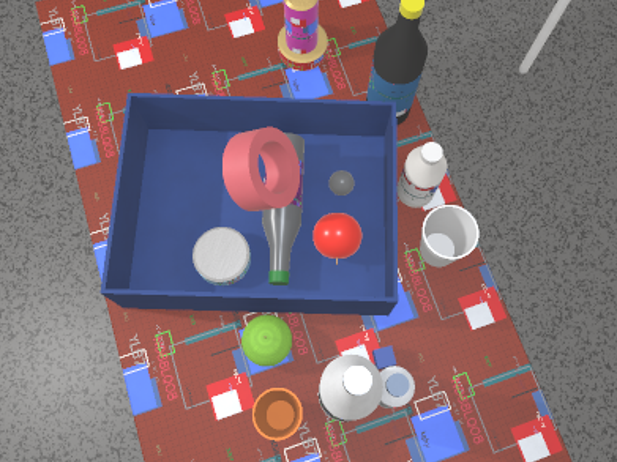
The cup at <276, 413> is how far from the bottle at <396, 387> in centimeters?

19.4

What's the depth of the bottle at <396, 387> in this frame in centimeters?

91.2

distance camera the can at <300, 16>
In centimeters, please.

101.8

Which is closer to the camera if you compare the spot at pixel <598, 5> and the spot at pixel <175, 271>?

spot at pixel <175, 271>

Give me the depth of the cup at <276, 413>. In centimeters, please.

100.4

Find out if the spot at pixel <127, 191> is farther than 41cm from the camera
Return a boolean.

true

